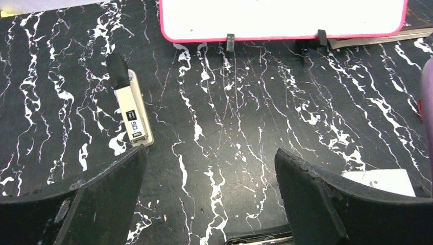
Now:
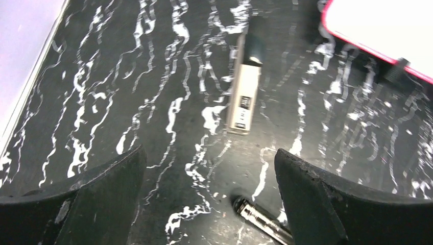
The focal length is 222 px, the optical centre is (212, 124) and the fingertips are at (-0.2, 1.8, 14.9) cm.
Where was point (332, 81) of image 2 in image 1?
[201, 73]
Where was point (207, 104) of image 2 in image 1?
[110, 137]
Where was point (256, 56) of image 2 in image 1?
[122, 79]
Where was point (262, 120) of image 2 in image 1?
[160, 125]
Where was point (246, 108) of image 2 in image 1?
[135, 119]
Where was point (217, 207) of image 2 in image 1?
[156, 215]
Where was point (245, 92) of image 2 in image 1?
[127, 108]
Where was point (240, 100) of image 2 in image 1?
[126, 115]
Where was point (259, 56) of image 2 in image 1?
[124, 78]
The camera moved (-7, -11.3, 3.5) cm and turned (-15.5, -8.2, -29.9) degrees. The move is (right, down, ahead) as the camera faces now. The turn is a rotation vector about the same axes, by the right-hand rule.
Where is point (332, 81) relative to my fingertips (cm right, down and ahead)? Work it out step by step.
Match in image 1: (201, 73)
Lens distortion: small
With the camera's turn undone = (201, 73) rotated by (15.5, 8.2, 29.9) degrees = (279, 16)
Parallax in y = 16 − 81 = -65 px
Pixels from centre = 16 − 124 = -108 px
Depth = (focal length × move down − pixels from centre × move ahead) ÷ parallax = (222 × (-11.3) − (-108) × 3.5) ÷ (-65) = (-2508.6 − (-378)) ÷ (-65) = -2130.6 ÷ (-65) = 32.8 cm
Right of the camera ≈ 18.0 cm
Down from the camera ≈ -6.4 cm
Offset = (right, down, depth) − fingertips = (18.0, -6.4, 32.8) − (-0.2, 1.8, 14.9) = (18.2, -8.2, 17.9) cm
Would closing now pinch that exact spot? no
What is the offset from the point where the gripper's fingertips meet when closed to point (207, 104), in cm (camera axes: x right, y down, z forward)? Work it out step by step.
Match in image 1: (110, 137)
Lens distortion: small
With the camera's turn undone = (110, 137) rotated by (15.5, 8.2, 29.9) degrees = (164, 35)
Parallax in y = 35 − 104 = -69 px
Pixels from centre = 35 − 124 = -89 px
Depth = (focal length × move down − pixels from centre × move ahead) ÷ parallax = (222 × (-11.3) − (-89) × 3.5) ÷ (-69) = (-2508.6 − (-311.5)) ÷ (-69) = -2197.1 ÷ (-69) = 31.8 cm
Right of the camera = (x − centre x) × depth ÷ focal length = (207 − 212) × 31.8 ÷ 222 = -0.7 cm
Down from the camera = (y − centre y) × depth ÷ focal length = (104 − 124) × 31.8 ÷ 222 = -2.9 cm
Offset = (right, down, depth) − fingertips = (-0.7, -2.9, 31.8) − (-0.2, 1.8, 14.9) = (-0.5, -4.7, 16.9) cm
Would closing now pinch that exact spot? no
